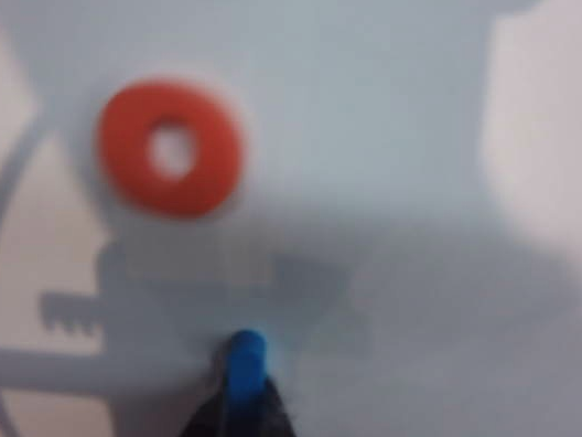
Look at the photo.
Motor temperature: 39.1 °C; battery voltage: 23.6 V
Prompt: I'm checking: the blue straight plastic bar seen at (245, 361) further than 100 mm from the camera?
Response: No

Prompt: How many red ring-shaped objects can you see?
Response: I can see one red ring-shaped object.

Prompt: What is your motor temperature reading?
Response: My motor temperature is 39.1 °C.

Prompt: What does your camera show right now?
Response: A blurry view of a pale surface with shadows across it, a red ring-shaped object, and a blue bar-like object by the dark gripper at the bottom edge.

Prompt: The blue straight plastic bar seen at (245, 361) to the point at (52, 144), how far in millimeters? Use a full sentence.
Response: distance from the blue straight plastic bar seen at (245, 361) to the point at (52, 144) is roughly 49 mm

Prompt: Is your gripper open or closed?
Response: It looks closed around something blue.

